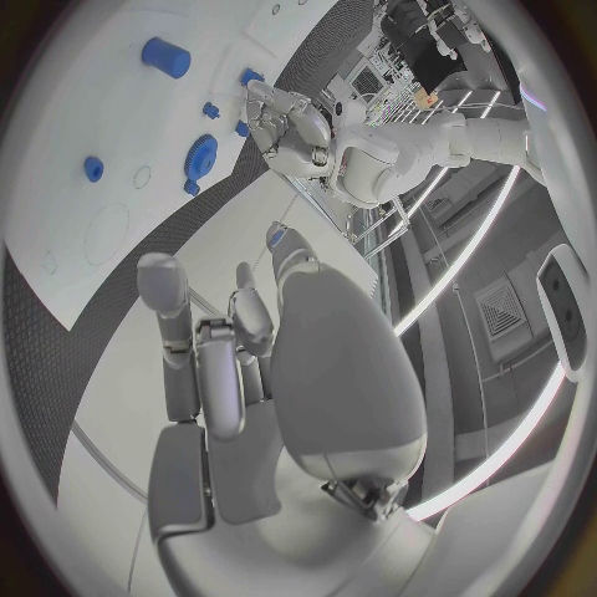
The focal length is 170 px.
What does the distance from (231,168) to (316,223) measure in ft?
3.224

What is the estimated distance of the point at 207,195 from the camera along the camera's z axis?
32.1 cm

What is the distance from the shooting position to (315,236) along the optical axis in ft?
4.075

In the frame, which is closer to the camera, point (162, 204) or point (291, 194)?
point (162, 204)

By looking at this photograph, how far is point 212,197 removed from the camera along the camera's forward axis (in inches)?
13.80

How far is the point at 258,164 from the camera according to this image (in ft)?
1.659

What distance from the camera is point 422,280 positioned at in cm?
243.4

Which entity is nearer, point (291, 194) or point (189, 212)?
point (189, 212)

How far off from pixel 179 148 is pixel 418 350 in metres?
3.184

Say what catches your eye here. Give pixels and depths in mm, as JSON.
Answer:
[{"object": "blue gear", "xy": [199, 156], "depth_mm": 181}]

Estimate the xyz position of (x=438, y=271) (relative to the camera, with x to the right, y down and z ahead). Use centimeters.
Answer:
(262.2, -40.3, 234.9)

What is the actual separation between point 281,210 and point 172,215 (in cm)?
108.1

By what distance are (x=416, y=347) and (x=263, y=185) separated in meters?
2.887

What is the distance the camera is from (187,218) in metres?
0.296

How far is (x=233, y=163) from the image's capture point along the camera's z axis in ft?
1.082

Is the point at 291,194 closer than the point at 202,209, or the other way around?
the point at 202,209

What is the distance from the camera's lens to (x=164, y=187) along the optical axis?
17.1 cm

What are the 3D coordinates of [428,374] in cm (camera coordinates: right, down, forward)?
(206.1, 91.8, 197.6)
